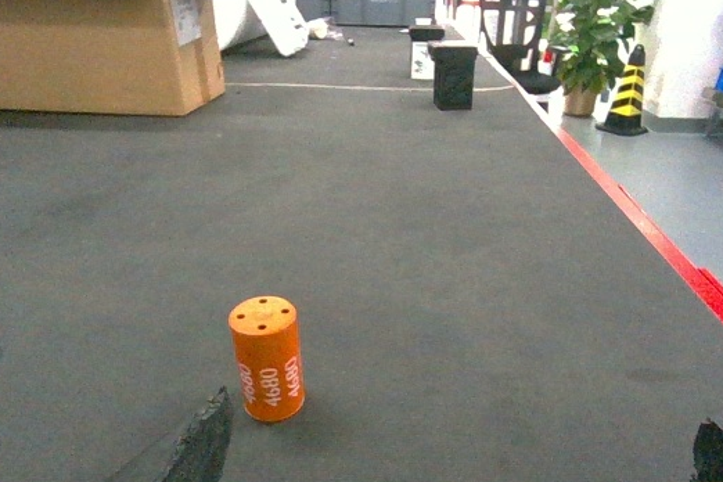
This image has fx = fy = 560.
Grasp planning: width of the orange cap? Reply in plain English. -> 43 millimetres
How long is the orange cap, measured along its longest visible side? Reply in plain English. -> Looks like 91 millimetres.
